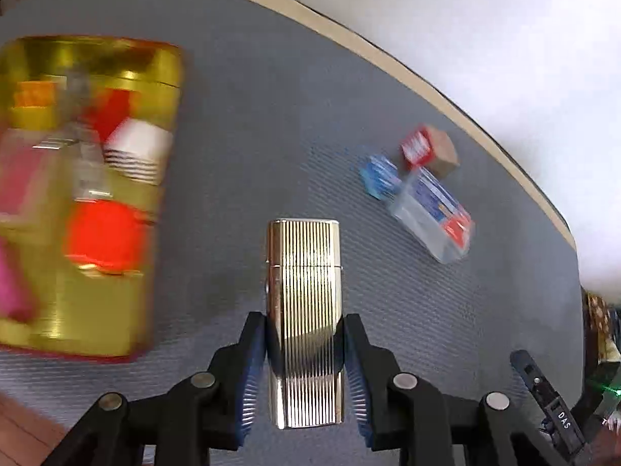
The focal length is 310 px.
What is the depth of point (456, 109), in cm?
48.0
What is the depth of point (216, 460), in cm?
17.0
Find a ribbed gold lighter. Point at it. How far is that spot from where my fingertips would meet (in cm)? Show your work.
Where the fingertips would meet: at (302, 317), depth: about 13.1 cm
Ribbed gold lighter: at (303, 289), depth: about 11.4 cm
Forward = object depth - fingertip depth = 11.4 - 13.1 = -1.7 cm
Right of the fingertips: about 0.0 cm
Down from the fingertips: about -1.5 cm
Total distance = sqrt(forward^2 + right^2 + down^2) = sqrt((-1.7)^2 + 0.0^2 + (-1.5)^2) = 2.3 cm
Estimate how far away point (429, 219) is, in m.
0.292
